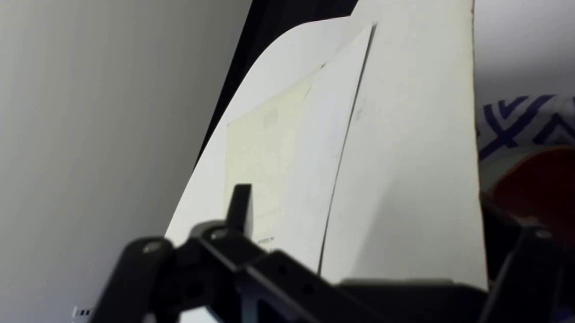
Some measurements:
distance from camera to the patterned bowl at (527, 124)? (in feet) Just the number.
0.7

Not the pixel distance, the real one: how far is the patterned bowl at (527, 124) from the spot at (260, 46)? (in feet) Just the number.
7.2

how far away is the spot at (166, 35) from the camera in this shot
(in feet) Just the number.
7.0

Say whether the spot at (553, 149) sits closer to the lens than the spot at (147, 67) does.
Yes.

